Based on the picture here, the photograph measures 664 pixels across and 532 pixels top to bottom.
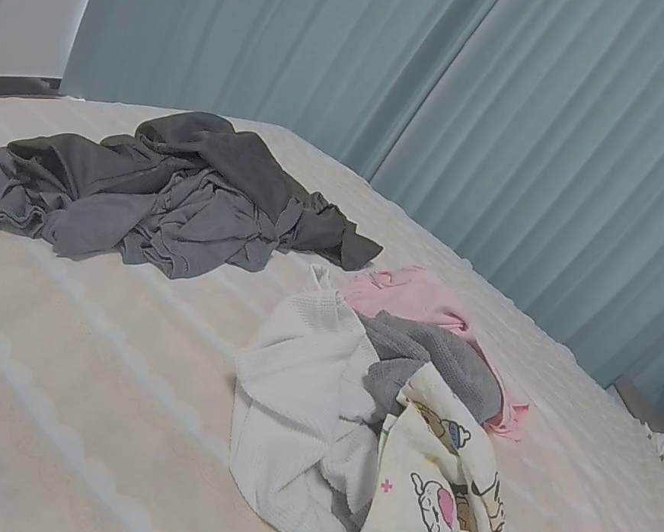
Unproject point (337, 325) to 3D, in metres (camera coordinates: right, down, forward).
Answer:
(0.005, 0.050, 0.340)

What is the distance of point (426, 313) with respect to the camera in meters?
0.453

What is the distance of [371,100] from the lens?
1400 mm

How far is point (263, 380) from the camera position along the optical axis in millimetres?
274

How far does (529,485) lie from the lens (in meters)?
0.390

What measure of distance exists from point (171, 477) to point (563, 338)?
154.1 cm

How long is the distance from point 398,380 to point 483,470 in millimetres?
96

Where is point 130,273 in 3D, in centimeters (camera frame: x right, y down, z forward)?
(-18.0, 0.0, 33.5)

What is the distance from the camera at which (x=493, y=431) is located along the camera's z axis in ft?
1.487

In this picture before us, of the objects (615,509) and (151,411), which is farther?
(615,509)

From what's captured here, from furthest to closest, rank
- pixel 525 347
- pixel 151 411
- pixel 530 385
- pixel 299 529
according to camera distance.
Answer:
pixel 525 347, pixel 530 385, pixel 151 411, pixel 299 529

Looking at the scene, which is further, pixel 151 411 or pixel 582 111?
pixel 582 111

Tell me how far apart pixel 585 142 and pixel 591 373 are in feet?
2.860

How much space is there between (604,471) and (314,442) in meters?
0.663

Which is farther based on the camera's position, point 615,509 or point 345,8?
point 345,8

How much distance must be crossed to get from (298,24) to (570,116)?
100.5cm

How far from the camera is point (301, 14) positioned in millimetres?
1419

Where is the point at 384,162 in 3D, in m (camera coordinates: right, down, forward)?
(0.188, -0.375, 1.441)

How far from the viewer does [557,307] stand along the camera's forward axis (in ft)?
4.464

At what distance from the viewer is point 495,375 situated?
0.415 metres

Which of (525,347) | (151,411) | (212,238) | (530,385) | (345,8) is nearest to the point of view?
(151,411)

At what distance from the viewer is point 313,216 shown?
0.572m

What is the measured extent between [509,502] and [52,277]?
485mm
